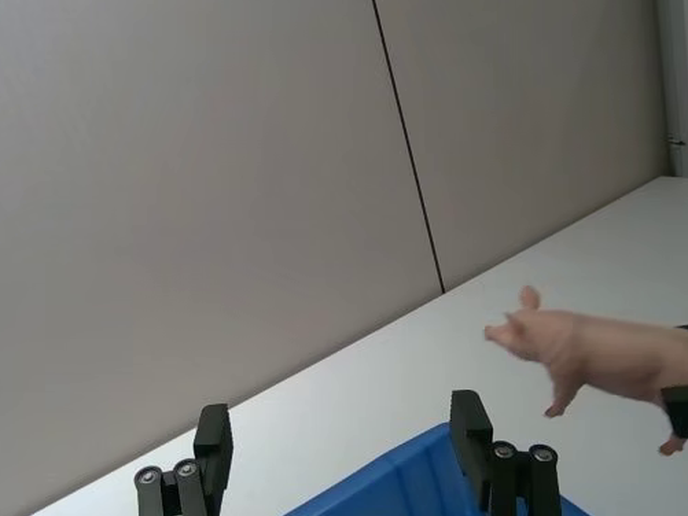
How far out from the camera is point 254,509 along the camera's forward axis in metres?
0.416

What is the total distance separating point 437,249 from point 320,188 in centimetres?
17.3

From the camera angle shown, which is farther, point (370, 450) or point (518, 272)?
point (518, 272)

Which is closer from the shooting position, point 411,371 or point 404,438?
point 404,438

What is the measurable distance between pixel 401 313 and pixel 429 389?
15.4 cm

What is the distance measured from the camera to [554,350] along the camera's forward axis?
0.236m

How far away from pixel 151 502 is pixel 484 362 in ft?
1.373

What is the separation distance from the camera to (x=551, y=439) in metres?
0.411

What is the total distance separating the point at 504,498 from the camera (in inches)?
5.74

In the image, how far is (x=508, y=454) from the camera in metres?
0.156

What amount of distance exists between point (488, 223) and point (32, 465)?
55.1 centimetres

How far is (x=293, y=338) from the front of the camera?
0.580 meters

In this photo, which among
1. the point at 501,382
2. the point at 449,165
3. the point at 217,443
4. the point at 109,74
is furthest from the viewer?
the point at 449,165

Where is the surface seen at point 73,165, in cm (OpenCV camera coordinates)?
(-23.1, -7.9, 44.4)

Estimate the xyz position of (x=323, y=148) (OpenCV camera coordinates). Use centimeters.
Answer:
(-2.2, -11.3, 55.4)

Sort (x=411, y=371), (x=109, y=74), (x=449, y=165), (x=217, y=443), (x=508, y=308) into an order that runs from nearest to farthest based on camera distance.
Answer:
(x=217, y=443)
(x=109, y=74)
(x=411, y=371)
(x=508, y=308)
(x=449, y=165)

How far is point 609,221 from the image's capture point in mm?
725

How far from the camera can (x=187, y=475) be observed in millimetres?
146

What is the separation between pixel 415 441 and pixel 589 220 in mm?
525

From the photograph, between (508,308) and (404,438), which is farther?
(508,308)

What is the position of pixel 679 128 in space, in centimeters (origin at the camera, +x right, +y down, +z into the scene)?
(46.8, -18.2, 77.2)

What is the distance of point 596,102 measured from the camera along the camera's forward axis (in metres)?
0.730

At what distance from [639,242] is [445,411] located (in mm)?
353
